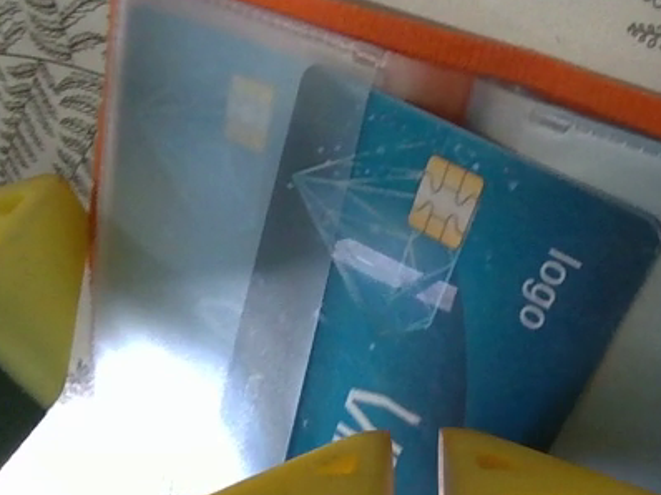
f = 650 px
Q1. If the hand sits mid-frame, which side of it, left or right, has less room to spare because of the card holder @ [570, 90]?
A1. right

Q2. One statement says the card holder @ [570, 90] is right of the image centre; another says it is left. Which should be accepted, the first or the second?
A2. the first

